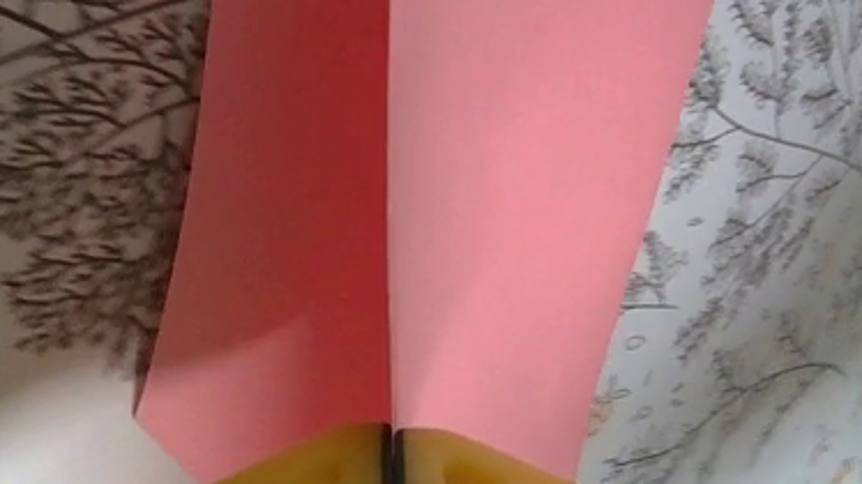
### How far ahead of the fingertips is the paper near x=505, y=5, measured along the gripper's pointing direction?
1.5 in in the pointing direction.

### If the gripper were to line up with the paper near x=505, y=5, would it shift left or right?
From what I can see, right.

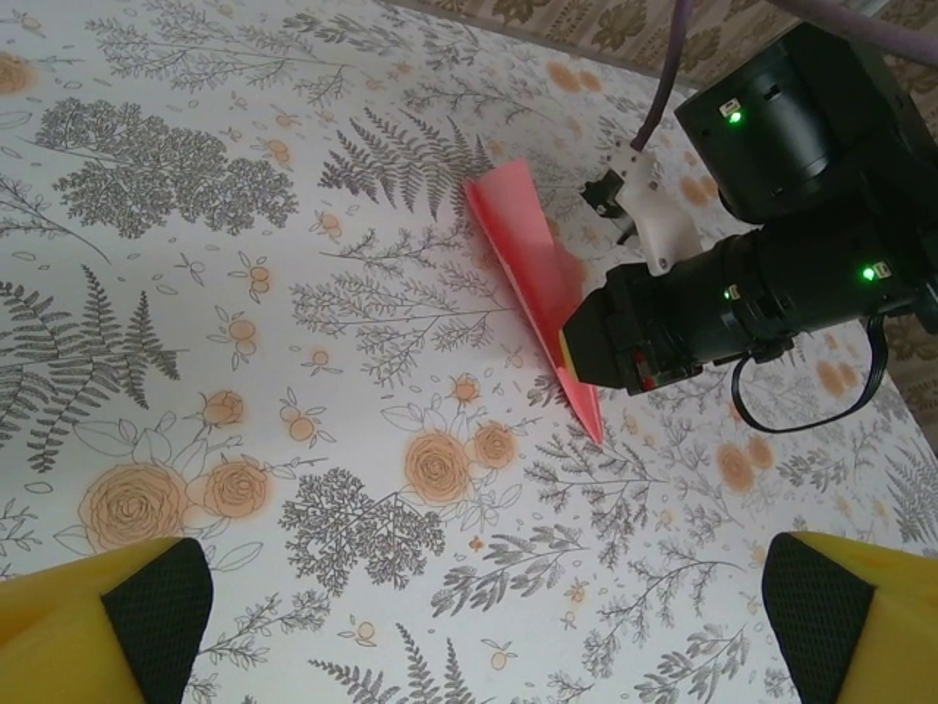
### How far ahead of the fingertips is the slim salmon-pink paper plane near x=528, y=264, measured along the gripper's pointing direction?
12.5 in in the pointing direction.

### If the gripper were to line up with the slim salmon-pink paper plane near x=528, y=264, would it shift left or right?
From what I can see, right.

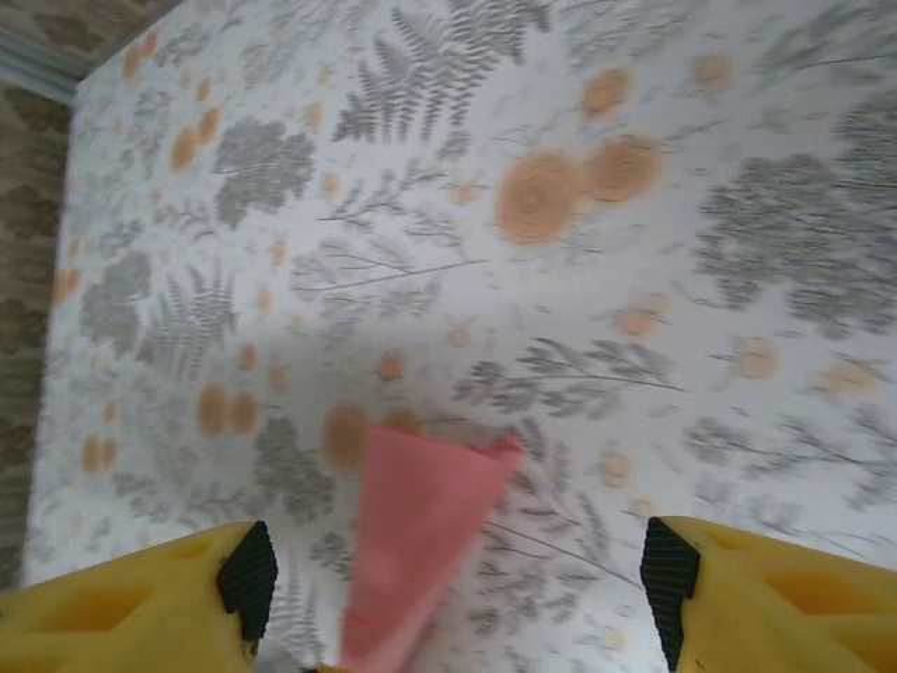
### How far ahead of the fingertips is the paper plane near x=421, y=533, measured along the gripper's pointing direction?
5.2 in in the pointing direction.

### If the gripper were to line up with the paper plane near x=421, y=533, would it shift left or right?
From what I can see, left.

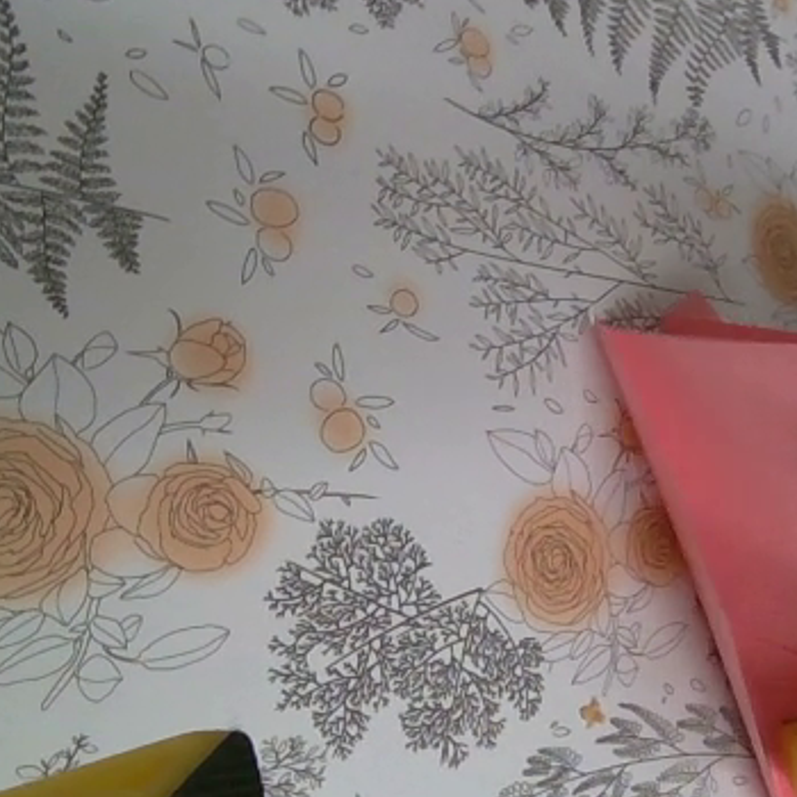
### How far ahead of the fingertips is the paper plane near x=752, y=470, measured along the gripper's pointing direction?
7.1 in in the pointing direction.

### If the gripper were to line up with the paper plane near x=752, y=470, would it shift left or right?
From what I can see, right.

